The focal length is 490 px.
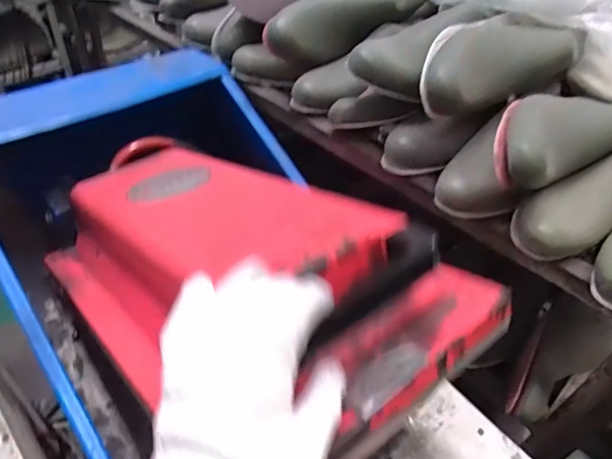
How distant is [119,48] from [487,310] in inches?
65.39

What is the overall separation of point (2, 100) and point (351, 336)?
22.54 inches

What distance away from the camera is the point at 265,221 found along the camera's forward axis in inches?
16.36

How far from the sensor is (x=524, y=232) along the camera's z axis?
517 mm

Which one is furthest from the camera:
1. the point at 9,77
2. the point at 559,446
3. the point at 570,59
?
the point at 9,77

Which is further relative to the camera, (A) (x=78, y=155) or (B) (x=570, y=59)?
(A) (x=78, y=155)

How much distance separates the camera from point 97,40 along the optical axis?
1.638m

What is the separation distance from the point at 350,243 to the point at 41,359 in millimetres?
348

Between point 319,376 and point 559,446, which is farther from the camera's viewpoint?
point 559,446

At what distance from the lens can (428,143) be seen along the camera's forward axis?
587mm

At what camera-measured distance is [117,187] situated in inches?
22.65

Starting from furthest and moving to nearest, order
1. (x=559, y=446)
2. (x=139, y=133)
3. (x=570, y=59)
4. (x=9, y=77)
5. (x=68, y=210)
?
(x=9, y=77), (x=559, y=446), (x=139, y=133), (x=68, y=210), (x=570, y=59)

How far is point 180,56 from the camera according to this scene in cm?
77.3

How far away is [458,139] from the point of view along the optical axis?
58.6 cm

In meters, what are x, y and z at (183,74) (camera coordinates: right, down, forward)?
(-0.181, -0.229, 0.712)

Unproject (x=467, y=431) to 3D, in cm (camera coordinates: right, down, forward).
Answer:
(19.3, 24.3, 59.4)

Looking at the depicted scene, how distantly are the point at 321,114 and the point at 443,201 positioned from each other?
0.221m

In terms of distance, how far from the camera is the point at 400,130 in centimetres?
60.1

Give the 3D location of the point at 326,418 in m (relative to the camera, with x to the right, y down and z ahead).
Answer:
(0.011, 0.110, 0.284)

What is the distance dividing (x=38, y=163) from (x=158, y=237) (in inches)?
18.31

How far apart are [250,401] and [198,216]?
0.235 meters

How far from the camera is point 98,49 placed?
1.651 meters

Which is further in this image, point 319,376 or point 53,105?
point 53,105
